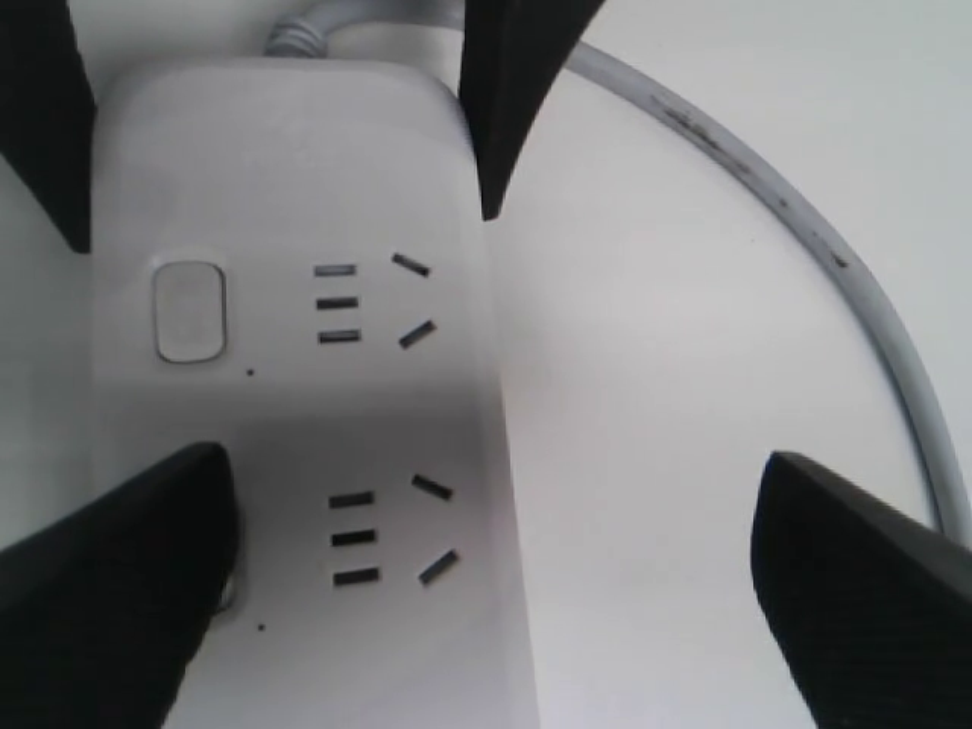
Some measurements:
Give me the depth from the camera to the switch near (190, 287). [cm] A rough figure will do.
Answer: Looks like 12 centimeters.
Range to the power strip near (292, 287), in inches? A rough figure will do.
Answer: The power strip near (292, 287) sits about 5 inches away.
